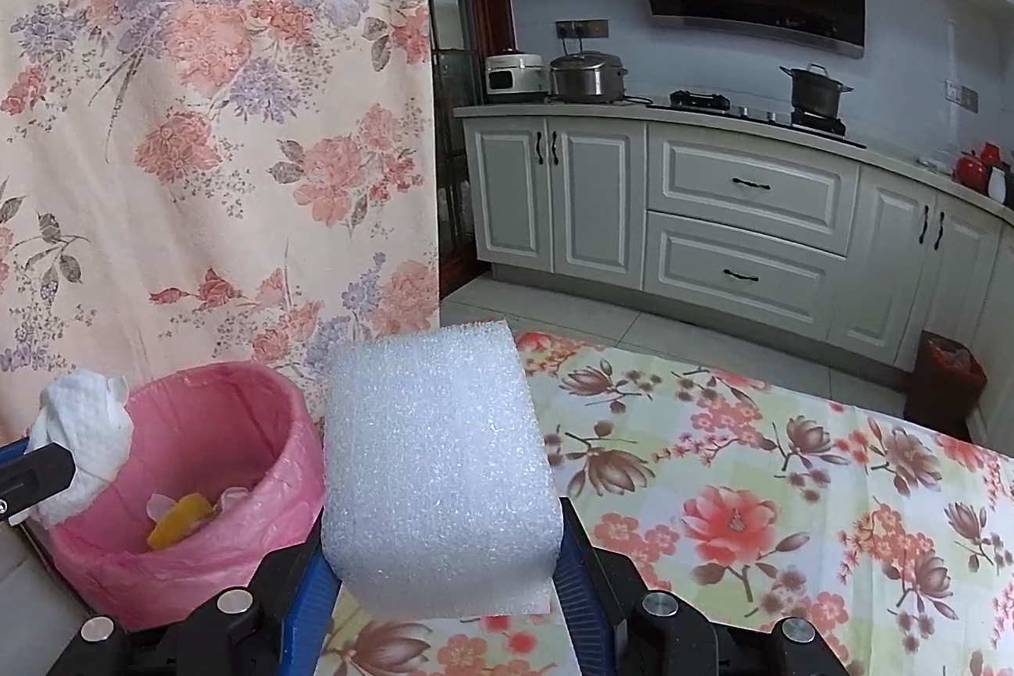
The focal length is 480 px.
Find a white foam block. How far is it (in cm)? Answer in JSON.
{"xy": [441, 513], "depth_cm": 9.7}
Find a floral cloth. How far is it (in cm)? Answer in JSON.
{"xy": [142, 133], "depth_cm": 33.8}
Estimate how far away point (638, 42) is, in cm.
153.6
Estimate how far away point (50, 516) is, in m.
0.147
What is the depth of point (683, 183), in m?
1.366
